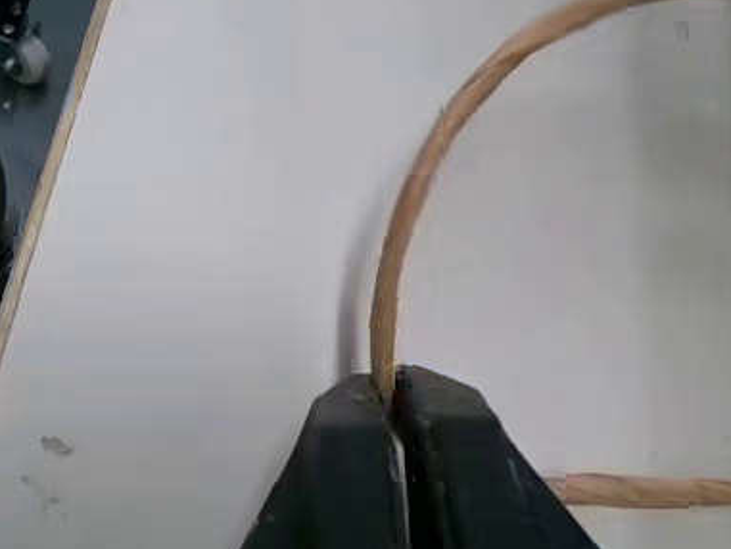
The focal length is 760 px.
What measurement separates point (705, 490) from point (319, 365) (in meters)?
0.062

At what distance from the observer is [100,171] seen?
108 mm

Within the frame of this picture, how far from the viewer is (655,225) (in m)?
0.138

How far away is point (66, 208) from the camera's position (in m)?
0.104

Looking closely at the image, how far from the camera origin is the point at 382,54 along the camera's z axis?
0.447ft

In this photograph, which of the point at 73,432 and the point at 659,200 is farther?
the point at 659,200

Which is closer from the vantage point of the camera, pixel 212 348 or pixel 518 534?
pixel 518 534

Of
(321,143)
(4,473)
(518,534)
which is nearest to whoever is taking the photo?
(518,534)

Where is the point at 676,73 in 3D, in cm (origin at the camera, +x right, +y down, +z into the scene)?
(6.0, -3.9, 15.5)

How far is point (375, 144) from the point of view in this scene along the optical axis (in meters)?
0.128

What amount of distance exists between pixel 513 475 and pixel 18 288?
0.070 meters

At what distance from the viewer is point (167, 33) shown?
12.2cm

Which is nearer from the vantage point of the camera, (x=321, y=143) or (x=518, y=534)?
(x=518, y=534)

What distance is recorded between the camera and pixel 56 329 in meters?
0.098

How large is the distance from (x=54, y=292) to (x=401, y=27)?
0.078m

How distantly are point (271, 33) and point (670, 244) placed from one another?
0.258ft

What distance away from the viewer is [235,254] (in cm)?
11.3

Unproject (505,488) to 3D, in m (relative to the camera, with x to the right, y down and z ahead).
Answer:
(0.013, 0.020, 0.071)

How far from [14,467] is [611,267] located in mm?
97

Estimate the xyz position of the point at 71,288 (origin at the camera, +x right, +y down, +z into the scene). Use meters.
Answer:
(-0.040, 0.002, 0.101)

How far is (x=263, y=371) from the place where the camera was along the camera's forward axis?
4.27 inches

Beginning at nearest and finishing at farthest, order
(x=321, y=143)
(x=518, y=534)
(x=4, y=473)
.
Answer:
(x=518, y=534), (x=4, y=473), (x=321, y=143)

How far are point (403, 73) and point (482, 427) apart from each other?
0.253 ft
